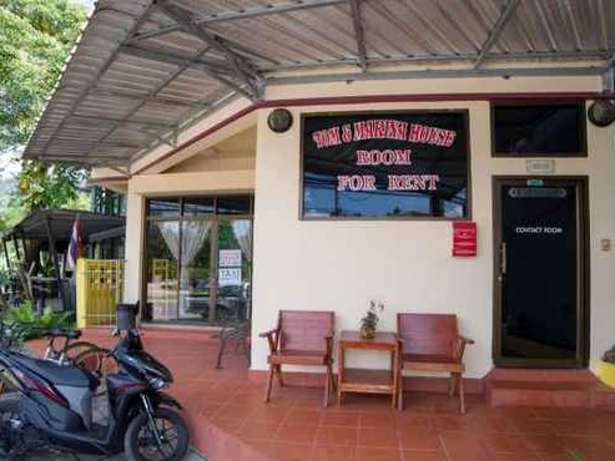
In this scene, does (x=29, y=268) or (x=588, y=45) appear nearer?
(x=588, y=45)

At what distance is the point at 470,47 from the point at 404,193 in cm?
143

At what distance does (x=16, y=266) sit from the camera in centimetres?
1009

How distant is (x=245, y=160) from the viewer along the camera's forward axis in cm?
726

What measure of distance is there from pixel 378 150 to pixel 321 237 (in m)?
1.05

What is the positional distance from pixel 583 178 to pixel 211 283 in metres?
5.39

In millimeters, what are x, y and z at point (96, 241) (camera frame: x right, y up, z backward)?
(-4781, -240, -10166)

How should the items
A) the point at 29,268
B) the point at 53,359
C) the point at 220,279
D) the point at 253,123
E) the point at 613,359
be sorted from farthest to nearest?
the point at 29,268, the point at 220,279, the point at 253,123, the point at 613,359, the point at 53,359

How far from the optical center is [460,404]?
3618mm

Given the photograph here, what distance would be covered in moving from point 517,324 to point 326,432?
7.16 feet

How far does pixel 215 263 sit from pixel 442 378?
13.8 feet

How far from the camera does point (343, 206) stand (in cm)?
438

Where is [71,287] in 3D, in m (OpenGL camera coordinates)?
(-5.28, -1.27, -10.07)

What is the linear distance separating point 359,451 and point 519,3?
11.0 ft

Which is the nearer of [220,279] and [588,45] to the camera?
[588,45]

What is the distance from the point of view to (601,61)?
4052 millimetres

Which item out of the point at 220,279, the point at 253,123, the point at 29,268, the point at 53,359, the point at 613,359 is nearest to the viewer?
the point at 53,359

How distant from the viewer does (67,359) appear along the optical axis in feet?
10.8

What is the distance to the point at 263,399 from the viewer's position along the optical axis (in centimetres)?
387

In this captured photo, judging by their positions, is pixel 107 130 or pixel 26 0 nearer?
pixel 107 130

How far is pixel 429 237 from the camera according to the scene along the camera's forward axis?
13.8ft

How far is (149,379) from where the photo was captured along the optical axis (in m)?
3.03

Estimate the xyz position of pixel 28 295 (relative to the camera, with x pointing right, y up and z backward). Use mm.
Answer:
(-5903, -1386, -9522)
